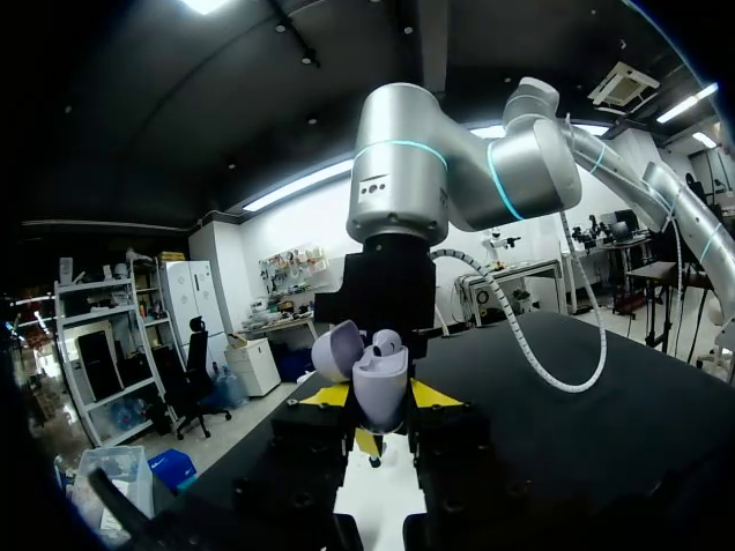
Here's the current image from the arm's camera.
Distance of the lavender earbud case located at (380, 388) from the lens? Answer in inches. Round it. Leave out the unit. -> 4
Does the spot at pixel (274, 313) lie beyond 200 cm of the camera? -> Yes
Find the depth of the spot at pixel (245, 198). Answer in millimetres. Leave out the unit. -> 3296
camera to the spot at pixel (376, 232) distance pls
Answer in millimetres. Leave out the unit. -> 202
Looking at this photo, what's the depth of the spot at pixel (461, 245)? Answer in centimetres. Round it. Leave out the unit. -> 289
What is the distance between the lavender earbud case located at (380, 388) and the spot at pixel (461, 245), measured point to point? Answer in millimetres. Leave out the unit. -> 3060
